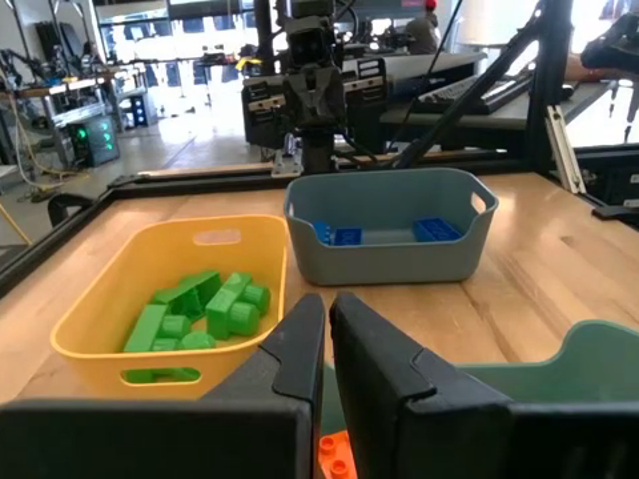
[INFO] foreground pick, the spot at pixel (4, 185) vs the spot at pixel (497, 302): The spot at pixel (497, 302).
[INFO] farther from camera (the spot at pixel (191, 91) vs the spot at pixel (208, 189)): The spot at pixel (191, 91).
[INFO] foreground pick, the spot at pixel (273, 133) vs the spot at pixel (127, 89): The spot at pixel (273, 133).
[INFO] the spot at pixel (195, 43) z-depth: 483 centimeters.
